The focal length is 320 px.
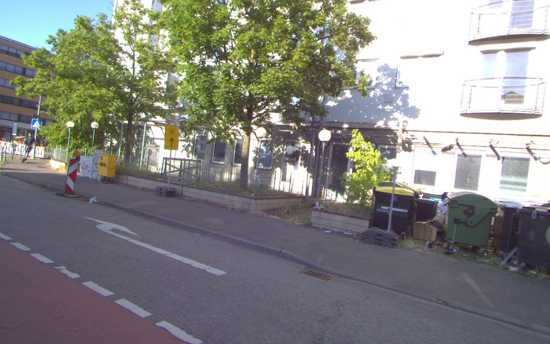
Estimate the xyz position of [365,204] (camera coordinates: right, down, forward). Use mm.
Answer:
(3094, 1063, 10869)

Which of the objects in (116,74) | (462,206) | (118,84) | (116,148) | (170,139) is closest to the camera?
(462,206)

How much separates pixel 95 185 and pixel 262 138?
8.08 metres

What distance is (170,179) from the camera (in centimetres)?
1518

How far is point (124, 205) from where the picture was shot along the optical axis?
9.61 meters

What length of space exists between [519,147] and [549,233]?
6.82 meters

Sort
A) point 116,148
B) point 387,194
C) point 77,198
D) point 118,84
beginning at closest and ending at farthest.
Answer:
point 387,194, point 77,198, point 118,84, point 116,148

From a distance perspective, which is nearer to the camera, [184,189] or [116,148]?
[184,189]

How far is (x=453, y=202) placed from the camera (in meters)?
7.80

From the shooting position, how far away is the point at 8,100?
6362cm

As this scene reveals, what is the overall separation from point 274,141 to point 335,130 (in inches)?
180

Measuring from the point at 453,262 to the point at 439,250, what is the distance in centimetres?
107

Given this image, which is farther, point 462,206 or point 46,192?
point 46,192

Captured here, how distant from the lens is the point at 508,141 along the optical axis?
1187 centimetres

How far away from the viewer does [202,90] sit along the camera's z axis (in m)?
10.4

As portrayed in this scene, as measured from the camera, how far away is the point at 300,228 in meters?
8.92

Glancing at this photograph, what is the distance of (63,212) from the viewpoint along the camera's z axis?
7958mm

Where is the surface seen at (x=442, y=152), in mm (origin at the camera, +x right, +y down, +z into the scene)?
(6862, -776, 12956)

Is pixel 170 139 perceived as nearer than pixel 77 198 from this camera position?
No

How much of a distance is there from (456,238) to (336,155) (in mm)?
9963

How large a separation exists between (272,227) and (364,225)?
2.45 meters

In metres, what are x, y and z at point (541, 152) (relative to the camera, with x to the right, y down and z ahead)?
(9.58, -0.68, 11.35)

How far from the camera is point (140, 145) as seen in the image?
22550 mm
